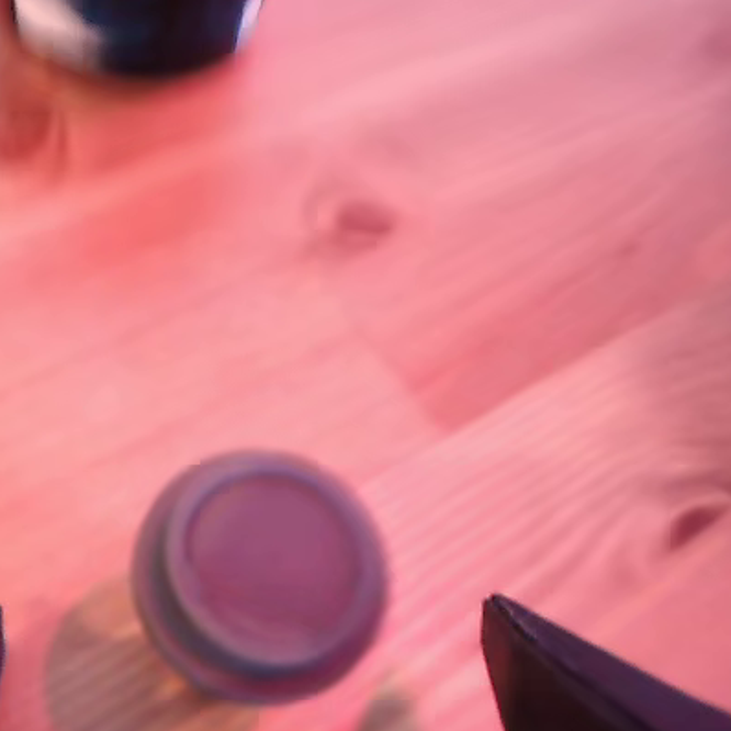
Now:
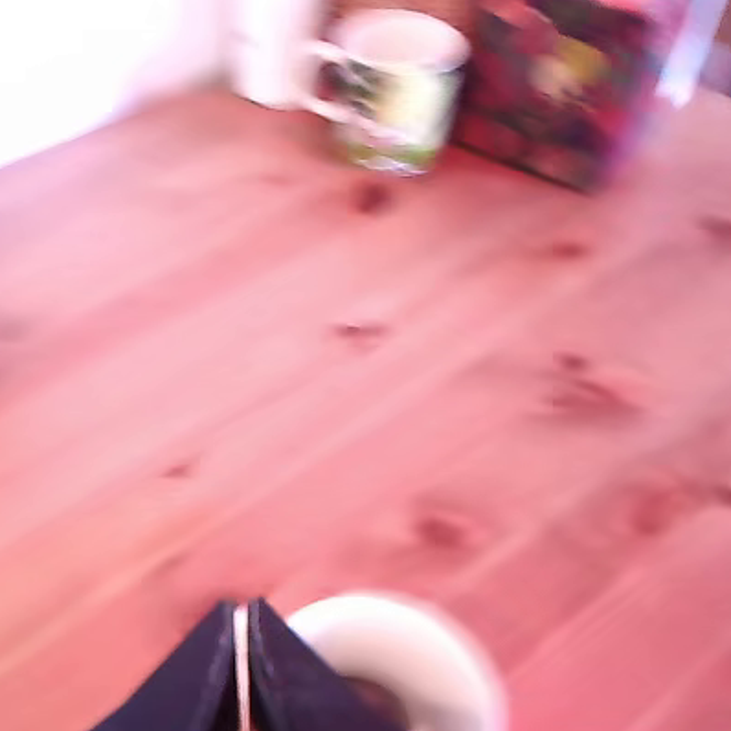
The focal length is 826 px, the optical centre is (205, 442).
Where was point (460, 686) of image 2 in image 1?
out of view
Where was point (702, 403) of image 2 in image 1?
out of view
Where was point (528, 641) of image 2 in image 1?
out of view
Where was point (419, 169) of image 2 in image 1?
out of view
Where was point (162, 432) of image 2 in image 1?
out of view
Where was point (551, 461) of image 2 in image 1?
out of view
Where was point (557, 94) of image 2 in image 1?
out of view
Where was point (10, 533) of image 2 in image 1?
out of view
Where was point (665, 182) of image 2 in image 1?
out of view
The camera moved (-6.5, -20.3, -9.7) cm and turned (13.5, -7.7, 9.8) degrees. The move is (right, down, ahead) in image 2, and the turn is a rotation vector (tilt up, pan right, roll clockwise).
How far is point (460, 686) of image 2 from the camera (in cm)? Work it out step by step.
In image 1: out of view, so can't triangulate
Depth ~ 28.9 cm
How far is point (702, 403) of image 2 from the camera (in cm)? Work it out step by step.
In image 1: out of view, so can't triangulate
Depth ~ 46.4 cm
